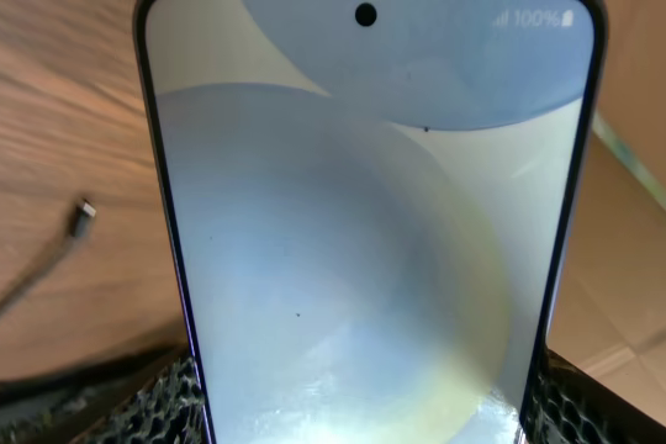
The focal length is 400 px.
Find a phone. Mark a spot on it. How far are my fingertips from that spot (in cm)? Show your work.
Where the fingertips would meet: at (368, 364), depth: about 9.5 cm
Phone: at (369, 125), depth: about 6.8 cm
Ahead = object depth - fingertip depth = 6.8 - 9.5 = -2.7 cm
Right of the fingertips: about 0.0 cm
Down from the fingertips: about -5.0 cm
Total distance = sqrt(ahead^2 + right^2 + down^2) = sqrt((-2.7)^2 + 0.0^2 + (-5.0)^2) = 5.7 cm
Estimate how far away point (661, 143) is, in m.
0.652
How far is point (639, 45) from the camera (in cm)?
52.4
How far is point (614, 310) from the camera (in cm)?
82.8
